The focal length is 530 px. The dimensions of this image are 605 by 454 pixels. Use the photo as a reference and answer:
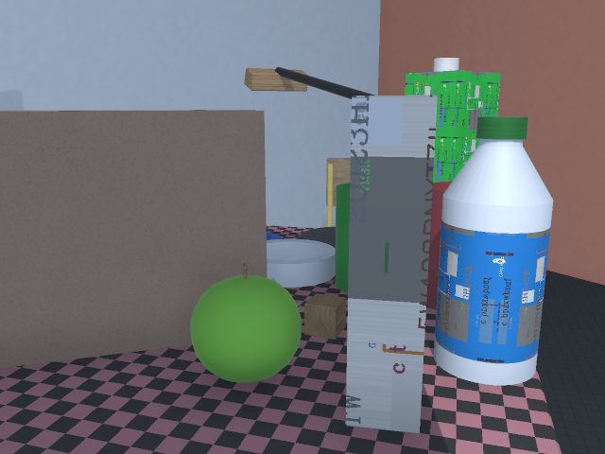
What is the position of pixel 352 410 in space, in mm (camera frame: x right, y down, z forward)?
(27, 100, 287)

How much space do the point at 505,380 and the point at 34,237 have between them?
0.317 metres

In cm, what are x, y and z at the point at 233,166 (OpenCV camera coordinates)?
(-4.9, -4.3, 37.3)

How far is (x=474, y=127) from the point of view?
0.555 meters

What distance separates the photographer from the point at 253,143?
1.226ft

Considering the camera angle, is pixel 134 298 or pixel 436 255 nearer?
pixel 134 298

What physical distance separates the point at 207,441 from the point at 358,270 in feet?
0.395

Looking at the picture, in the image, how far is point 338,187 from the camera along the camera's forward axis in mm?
502

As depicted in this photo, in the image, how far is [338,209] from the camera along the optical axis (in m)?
0.497

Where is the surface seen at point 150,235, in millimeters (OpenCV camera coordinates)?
(-106, 6, 366)

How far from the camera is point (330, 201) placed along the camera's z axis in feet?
8.873

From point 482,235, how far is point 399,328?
0.287ft

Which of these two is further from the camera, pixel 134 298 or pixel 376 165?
pixel 134 298

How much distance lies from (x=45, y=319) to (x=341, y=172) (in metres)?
2.370

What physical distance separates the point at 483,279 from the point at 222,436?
178mm

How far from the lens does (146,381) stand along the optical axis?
33.9 centimetres

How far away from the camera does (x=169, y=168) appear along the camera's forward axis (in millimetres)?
361

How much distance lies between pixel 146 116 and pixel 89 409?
0.609 ft

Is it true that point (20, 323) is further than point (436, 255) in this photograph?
No

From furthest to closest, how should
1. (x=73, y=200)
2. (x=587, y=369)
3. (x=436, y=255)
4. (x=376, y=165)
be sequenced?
(x=587, y=369), (x=436, y=255), (x=73, y=200), (x=376, y=165)

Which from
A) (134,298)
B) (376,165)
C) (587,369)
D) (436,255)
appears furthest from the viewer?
(587,369)

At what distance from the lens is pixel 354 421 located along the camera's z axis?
0.289 meters

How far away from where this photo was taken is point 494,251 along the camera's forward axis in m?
0.316
